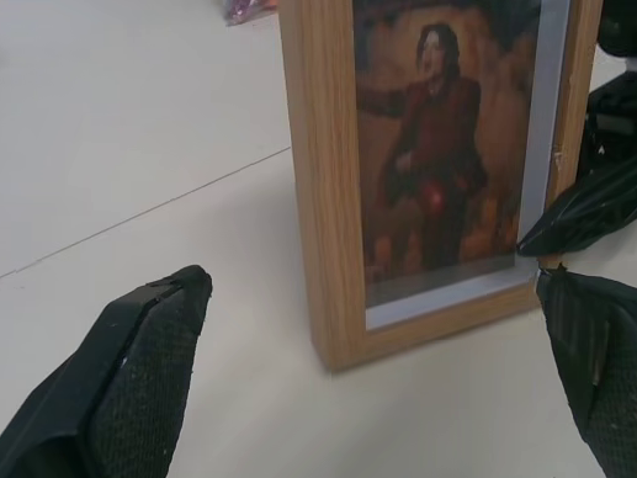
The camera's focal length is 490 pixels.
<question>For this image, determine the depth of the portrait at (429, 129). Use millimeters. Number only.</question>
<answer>183</answer>
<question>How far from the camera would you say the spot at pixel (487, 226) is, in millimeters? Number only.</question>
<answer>211</answer>
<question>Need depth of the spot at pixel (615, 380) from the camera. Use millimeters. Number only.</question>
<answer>73</answer>
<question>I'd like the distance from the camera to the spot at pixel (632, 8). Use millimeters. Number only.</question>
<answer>200</answer>
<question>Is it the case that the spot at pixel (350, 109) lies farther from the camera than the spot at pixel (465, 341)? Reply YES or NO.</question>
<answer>NO</answer>
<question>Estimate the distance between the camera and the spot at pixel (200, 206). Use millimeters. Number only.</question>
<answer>284</answer>
